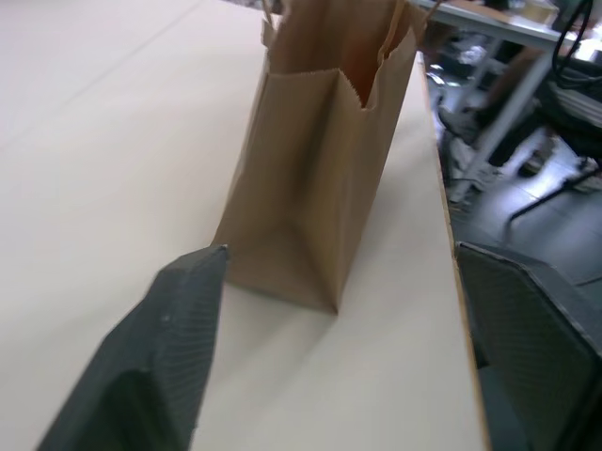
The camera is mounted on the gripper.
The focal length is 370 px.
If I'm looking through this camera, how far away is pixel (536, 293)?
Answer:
I'd say 69 mm.
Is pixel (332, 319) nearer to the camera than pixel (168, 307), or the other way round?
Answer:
Pixel (168, 307) is the nearer one.
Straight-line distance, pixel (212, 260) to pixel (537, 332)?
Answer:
They're about 68 mm apart.
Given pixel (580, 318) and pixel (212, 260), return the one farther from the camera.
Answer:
Pixel (212, 260) is the more distant one.
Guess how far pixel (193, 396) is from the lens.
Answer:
It's 71 mm away.
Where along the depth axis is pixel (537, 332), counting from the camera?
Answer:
Pixel (537, 332) sits about 68 mm away.
